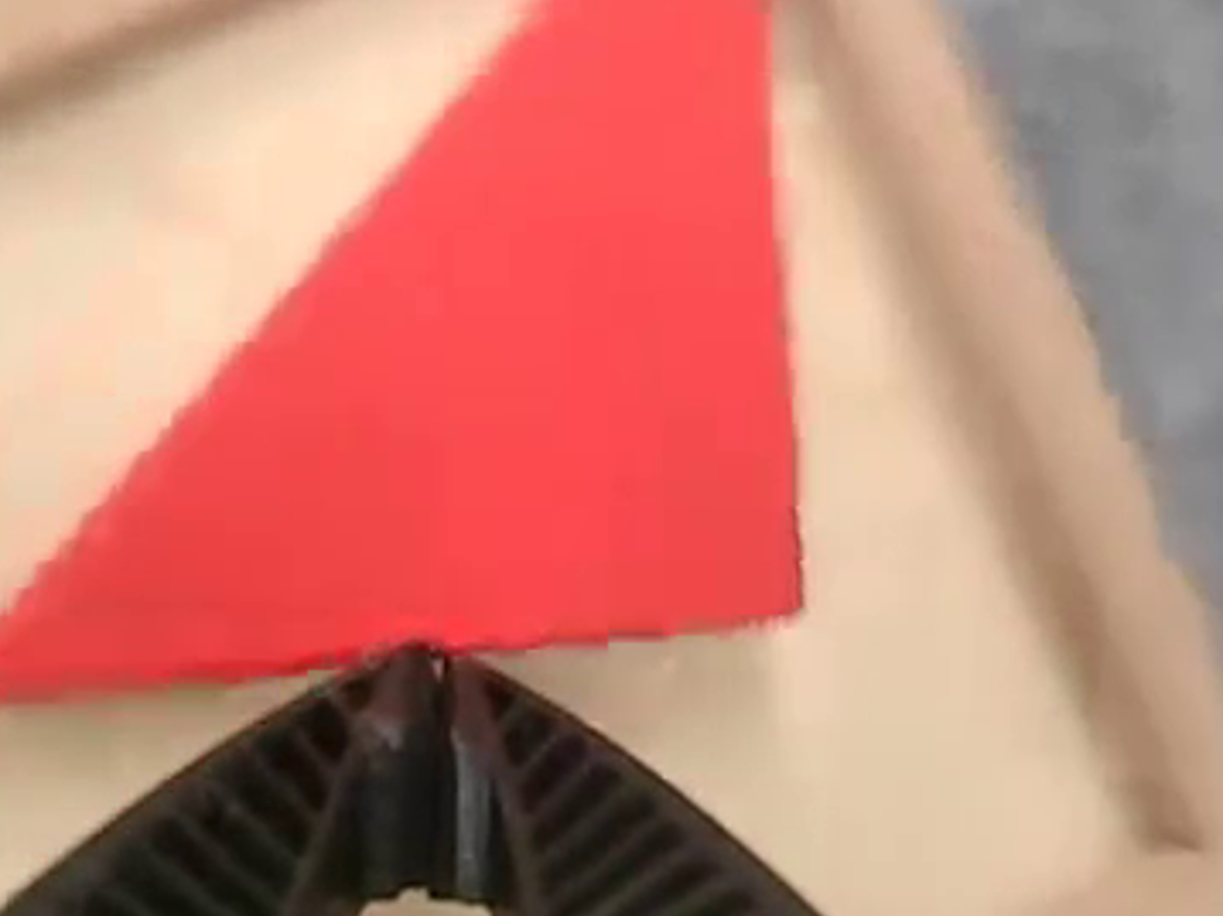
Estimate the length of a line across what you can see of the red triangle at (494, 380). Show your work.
True size: about 5.0 cm
Opposite edges: (331, 243), (775, 618)
Apparent size = sqrt((775 - 331)^2 + (618 - 243)^2) = 581 px
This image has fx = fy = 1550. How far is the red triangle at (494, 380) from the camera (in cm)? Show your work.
Distance = focal length * true size / apparent size = 1550 * 5.0 / 581 = 13.3 cm
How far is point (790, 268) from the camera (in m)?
0.143
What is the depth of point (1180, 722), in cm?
15.2
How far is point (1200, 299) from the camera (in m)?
0.154
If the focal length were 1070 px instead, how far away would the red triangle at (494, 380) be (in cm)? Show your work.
Distance = focal length * true size / apparent size = 1070 * 5.0 / 581 = 9.2 cm
